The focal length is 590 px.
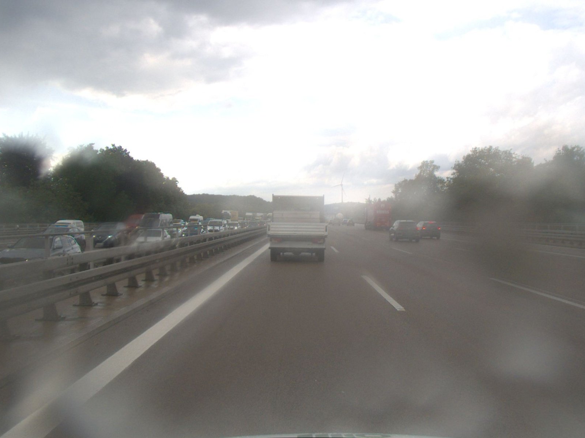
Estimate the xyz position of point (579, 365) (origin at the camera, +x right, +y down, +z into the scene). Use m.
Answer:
(3.08, 1.50, 6.23)

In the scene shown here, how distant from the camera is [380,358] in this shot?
653 centimetres

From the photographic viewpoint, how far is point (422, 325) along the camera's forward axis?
8.57 metres

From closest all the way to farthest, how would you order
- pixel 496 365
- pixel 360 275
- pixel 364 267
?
pixel 496 365
pixel 360 275
pixel 364 267

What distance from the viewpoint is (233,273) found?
1644cm

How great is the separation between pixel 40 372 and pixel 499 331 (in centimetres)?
583

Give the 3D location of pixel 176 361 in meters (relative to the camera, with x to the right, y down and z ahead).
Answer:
(-1.25, 1.47, 6.43)

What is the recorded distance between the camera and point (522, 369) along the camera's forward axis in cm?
610

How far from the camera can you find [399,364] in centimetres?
625

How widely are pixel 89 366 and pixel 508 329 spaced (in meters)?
5.59

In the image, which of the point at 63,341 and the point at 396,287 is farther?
the point at 396,287

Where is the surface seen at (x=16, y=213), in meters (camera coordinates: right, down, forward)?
(-36.89, -0.75, 80.27)

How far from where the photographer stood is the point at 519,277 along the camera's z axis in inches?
629

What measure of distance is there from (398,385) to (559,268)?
53.1ft

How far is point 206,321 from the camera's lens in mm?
8839

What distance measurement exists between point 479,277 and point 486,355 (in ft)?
32.2

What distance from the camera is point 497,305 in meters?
10.7

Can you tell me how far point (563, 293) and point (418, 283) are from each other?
10.7ft

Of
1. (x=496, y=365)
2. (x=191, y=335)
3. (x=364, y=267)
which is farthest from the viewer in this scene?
(x=364, y=267)

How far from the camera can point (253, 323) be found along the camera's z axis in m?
8.83

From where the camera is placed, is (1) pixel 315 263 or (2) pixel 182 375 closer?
(2) pixel 182 375

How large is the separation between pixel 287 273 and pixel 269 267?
236 centimetres

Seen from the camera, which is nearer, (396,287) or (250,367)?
(250,367)
